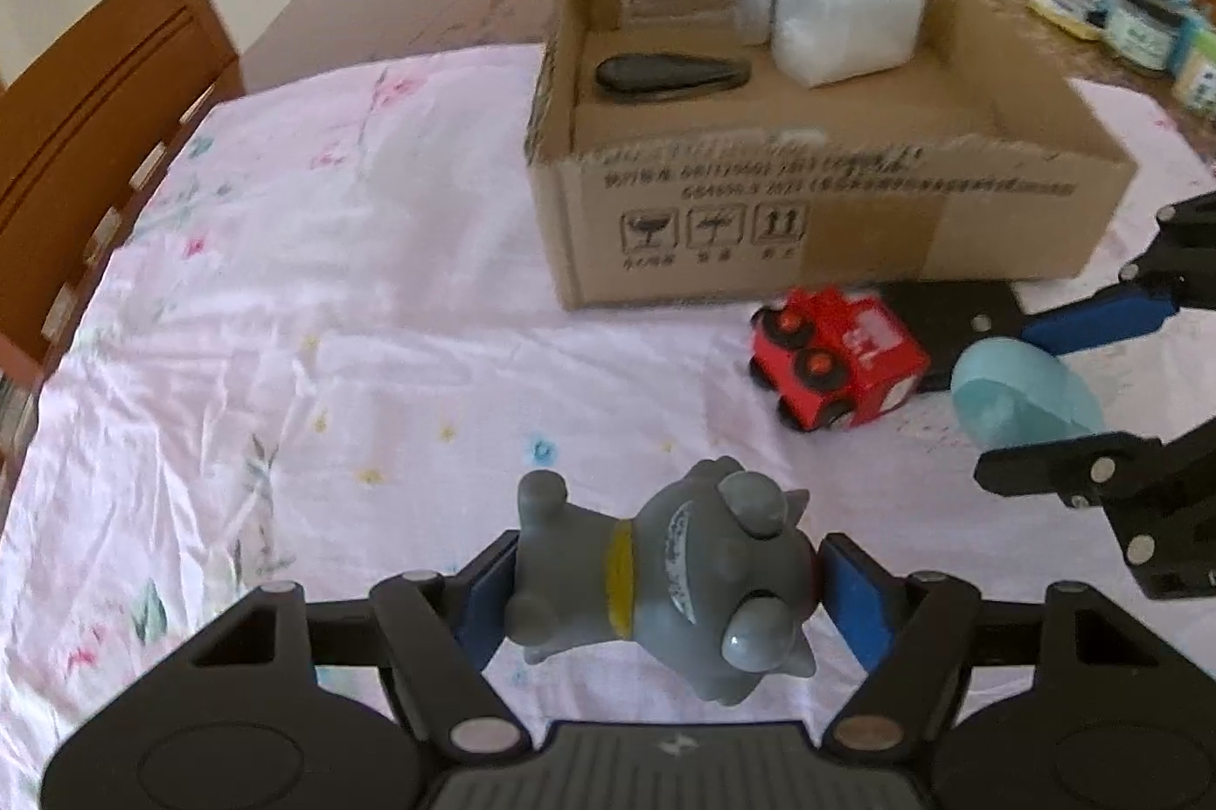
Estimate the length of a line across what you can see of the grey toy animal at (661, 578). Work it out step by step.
Actual size ≈ 6.2 cm
Edge pixels: (515, 573), (817, 584)
Size in the image = √((817 − 515)² + (584 − 573)²) = 302 px
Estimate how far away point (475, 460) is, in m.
0.226
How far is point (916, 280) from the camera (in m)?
0.266
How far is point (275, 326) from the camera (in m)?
0.255
